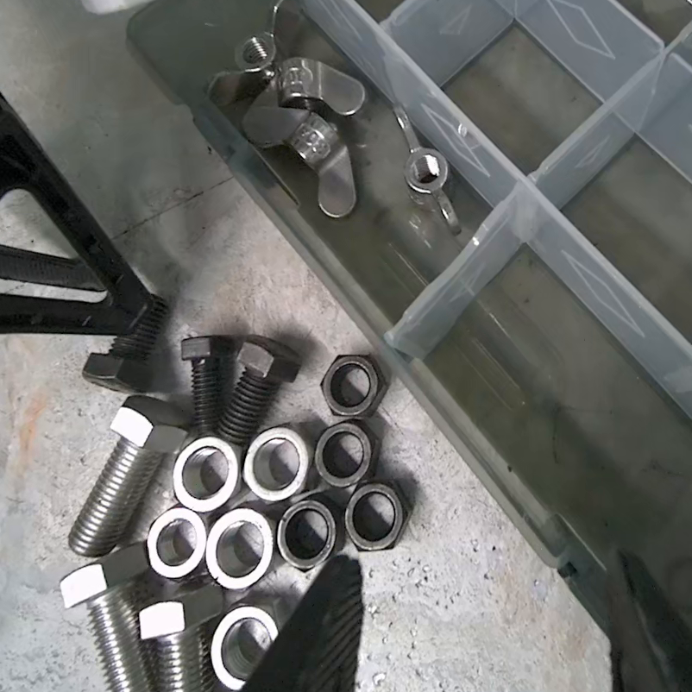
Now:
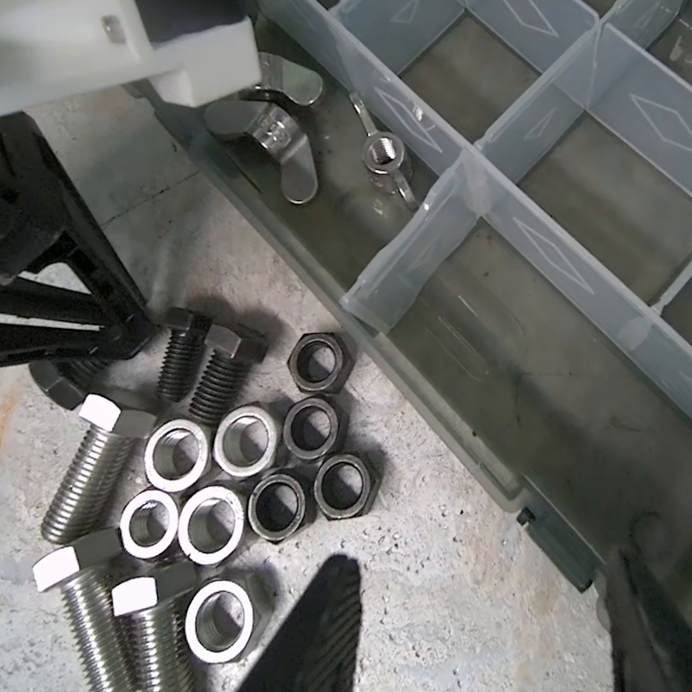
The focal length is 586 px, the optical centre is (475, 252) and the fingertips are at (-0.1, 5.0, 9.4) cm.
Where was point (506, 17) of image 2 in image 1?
[559, 33]
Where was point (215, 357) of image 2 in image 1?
[246, 374]
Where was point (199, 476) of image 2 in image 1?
[228, 497]
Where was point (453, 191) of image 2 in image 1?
[503, 223]
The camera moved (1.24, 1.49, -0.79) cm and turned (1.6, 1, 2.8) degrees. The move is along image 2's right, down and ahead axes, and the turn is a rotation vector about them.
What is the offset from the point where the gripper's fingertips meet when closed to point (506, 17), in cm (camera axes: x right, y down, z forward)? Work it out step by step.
Match in image 1: (559, 33)
Lens distortion: small
Without the rotation = (559, 33) rotated by (-1.6, -1, -2.8) degrees = (538, 48)
Parallax in x = 538 − 506 = 32 px
Pixels from centre = 538 − 475 = 63 px
Depth = (focal length × move right − pixels from centre × move ahead) / parallax = (586 × 1.24 − 63 × (-0.79)) / 32 = (726.64 − (-49.77)) / 32 = 776.41 / 32 = 24.3 cm
Right of the camera ≈ 1.3 cm
Down from the camera ≈ -9.1 cm
Offset = (right, down, depth) − fingertips = (1.3, -9.1, 24.3) − (-0.1, 5.0, 9.4) = (1.4, -14.1, 14.9) cm
Between the fingers? no
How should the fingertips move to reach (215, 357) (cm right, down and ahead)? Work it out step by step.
Match in image 1: (246, 374)
Lens distortion: small
Without the rotation = (246, 374) rotated by (-1.6, -1, -2.8) degrees = (239, 404)
Parallax in y = 404 − 357 = 47 px
Pixels from centre = 404 − 252 = 152 px
Depth = (focal length × move down − pixels from centre × move ahead) / parallax = (586 × 1.49 − 152 × (-0.79)) / 47 = (873.14 − (-120.08)) / 47 = 993.22 / 47 = 21.1 cm
Right of the camera ≈ -9.5 cm
Down from the camera ≈ 3.6 cm
Offset = (right, down, depth) − fingertips = (-9.5, 3.6, 21.1) − (-0.1, 5.0, 9.4) = (-9.4, -1.4, 11.7) cm
Between the fingers? no
